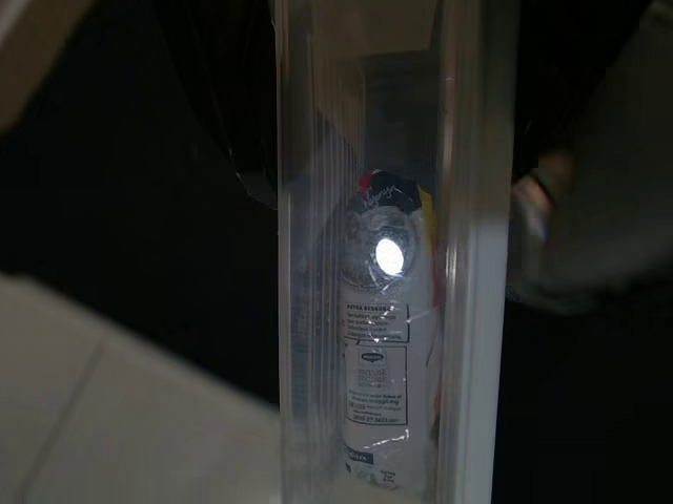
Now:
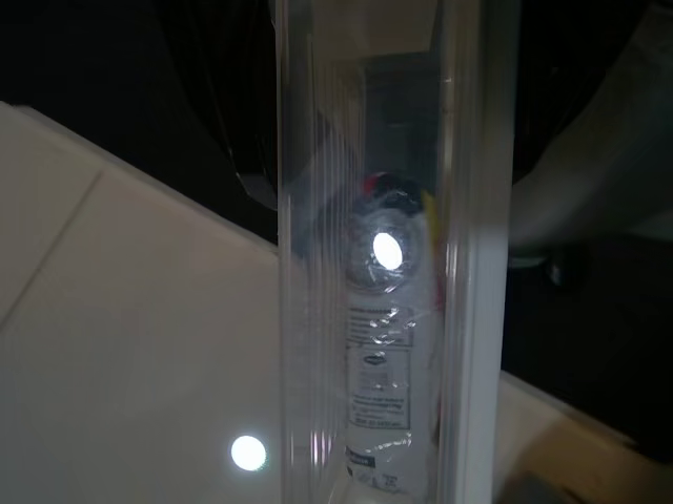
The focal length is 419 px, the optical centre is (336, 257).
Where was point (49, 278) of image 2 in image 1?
[63, 468]
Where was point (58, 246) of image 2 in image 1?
[71, 430]
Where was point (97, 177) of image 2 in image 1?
[109, 350]
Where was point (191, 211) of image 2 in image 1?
[213, 386]
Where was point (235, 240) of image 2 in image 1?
[262, 418]
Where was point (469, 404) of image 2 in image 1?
moved
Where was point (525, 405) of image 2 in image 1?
out of view
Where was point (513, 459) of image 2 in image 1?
out of view
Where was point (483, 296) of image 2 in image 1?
moved
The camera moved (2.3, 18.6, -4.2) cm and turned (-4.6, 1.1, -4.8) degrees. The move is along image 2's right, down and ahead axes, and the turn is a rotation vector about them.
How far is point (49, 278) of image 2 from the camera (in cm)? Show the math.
Same point in image 1: (63, 468)
Lens distortion: small
Corrected for the turn = (63, 468) rotated by (4.6, -1.1, 4.8) degrees = (46, 407)
Disparity in y = 407 − 278 = 129 px
Pixels from centre = 407 − 257 = 150 px
Depth = (focal length × move down − pixels from centre × move ahead) / disparity = (419 × 18.6 − 150 × (-4.2)) / 129 = (7793.4 − (-630)) / 129 = 8423.4 / 129 = 65.3 cm
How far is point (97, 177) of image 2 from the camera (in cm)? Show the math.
Same point in image 1: (109, 350)
Lens distortion: small
Corrected for the turn = (109, 350) rotated by (4.6, -1.1, 4.8) degrees = (96, 297)
Disparity in y = 297 − 177 = 120 px
Pixels from centre = 297 − 257 = 40 px
Depth = (focal length × move down − pixels from centre × move ahead) / disparity = (419 × 18.6 − 40 × (-4.2)) / 120 = (7793.4 − (-168)) / 120 = 7961.4 / 120 = 66.3 cm
